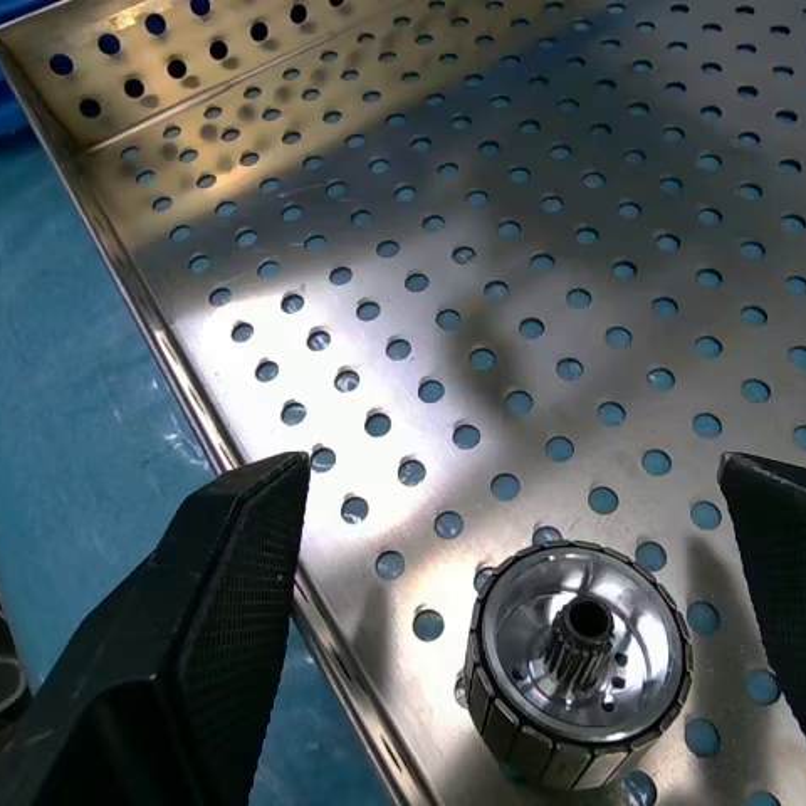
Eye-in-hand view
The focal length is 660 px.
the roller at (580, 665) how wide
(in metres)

0.038 m.

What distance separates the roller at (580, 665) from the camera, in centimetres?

9.5 cm.

